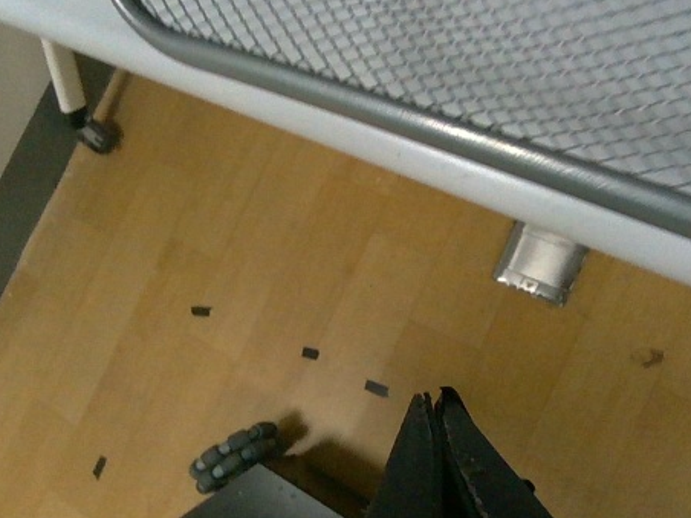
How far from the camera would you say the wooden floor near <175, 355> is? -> 1.130 metres
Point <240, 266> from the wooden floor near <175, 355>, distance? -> 0.209 metres
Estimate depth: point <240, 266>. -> 1.108 metres
